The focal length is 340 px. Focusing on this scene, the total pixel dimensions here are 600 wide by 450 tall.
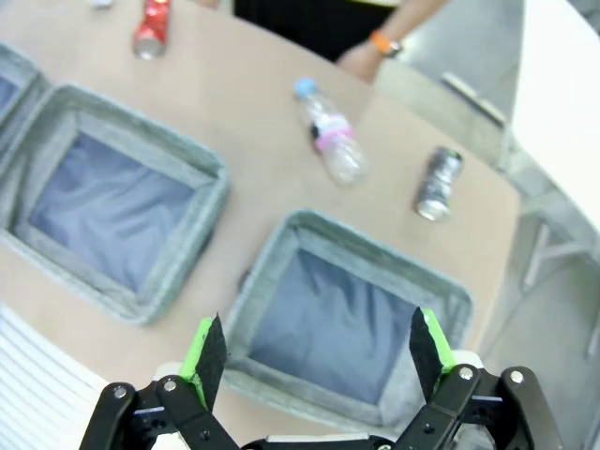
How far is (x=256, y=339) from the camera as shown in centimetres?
42.3

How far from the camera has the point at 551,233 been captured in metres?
1.710

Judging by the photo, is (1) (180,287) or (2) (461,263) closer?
(1) (180,287)

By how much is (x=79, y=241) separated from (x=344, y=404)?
0.423 meters

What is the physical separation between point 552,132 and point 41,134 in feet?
3.426

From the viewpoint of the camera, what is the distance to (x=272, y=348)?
425 mm

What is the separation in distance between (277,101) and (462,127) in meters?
1.621

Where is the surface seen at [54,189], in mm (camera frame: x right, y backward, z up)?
(-345, -397, 65)

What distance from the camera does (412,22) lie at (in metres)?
0.494

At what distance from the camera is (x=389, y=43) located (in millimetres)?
536

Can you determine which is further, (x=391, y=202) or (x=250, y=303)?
(x=391, y=202)

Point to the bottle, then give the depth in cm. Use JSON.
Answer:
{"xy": [328, 142], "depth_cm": 45.9}

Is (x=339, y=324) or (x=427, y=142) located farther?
(x=427, y=142)

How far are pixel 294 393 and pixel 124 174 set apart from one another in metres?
0.372

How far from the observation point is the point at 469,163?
563mm

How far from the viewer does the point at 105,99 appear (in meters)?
0.355

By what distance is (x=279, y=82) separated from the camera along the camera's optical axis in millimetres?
512

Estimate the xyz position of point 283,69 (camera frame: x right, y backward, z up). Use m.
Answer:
(-0.025, -0.518, 0.272)
